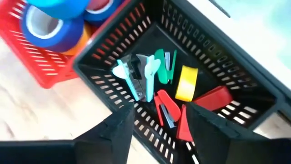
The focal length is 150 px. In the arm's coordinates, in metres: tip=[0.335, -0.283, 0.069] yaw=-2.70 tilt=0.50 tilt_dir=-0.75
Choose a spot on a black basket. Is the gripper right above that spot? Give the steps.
Black basket: at (236, 86)
Spot straight below the gripper: (167, 103)
Gap right in the picture ≈ 0.072 m
Gap up in the picture ≈ 0.018 m
Picture right, in the arm's axes = (cos(yaw), sin(yaw)) = (cos(-2.70), sin(-2.70)) = (-0.904, -0.427)
Picture up, in the arm's axes = (-sin(yaw), cos(yaw)) = (0.427, -0.904)
Move = gap right * picture right + gap up * picture up = 0.072 * (-0.904, -0.427) + 0.018 * (0.427, -0.904) = (-0.057, -0.047) m
New position = tip + move = (0.335, -0.283) + (-0.057, -0.047) = (0.278, -0.330) m
Length of the move = sqrt((-0.057)^2 + (-0.047)^2) = 0.074 m
Lined up (within 0.02 m)? 0.074 >= 0.02, so no
